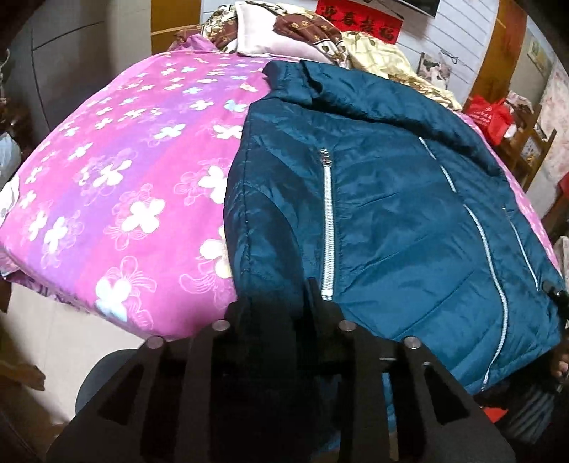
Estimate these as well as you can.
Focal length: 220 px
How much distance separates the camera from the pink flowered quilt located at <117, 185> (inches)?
7.1 inches
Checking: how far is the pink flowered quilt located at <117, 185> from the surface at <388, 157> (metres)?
0.306 metres
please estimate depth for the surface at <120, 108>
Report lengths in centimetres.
28.9 centimetres
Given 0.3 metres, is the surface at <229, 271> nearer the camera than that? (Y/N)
Y
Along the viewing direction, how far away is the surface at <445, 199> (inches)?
7.8 inches
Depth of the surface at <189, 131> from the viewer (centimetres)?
24.4 centimetres
